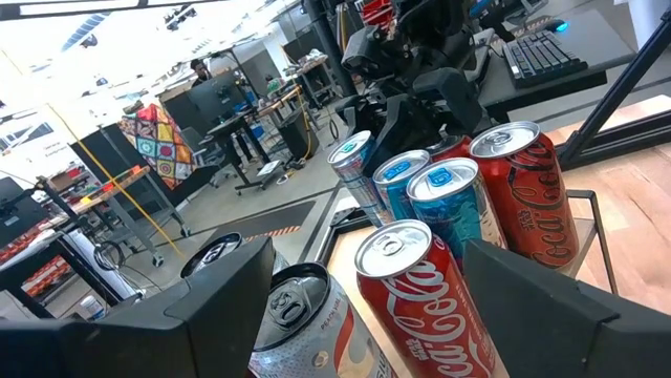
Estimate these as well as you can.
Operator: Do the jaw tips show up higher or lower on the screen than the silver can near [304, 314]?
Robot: higher
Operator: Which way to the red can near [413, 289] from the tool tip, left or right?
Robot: right
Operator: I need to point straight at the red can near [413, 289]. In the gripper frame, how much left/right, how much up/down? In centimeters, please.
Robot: 3.3 right, then 6.4 down
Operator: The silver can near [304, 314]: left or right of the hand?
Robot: left
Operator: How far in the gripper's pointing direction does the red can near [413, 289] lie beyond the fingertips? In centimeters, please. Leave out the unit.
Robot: 6.8
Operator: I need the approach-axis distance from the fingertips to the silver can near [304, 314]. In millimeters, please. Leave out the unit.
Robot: 29
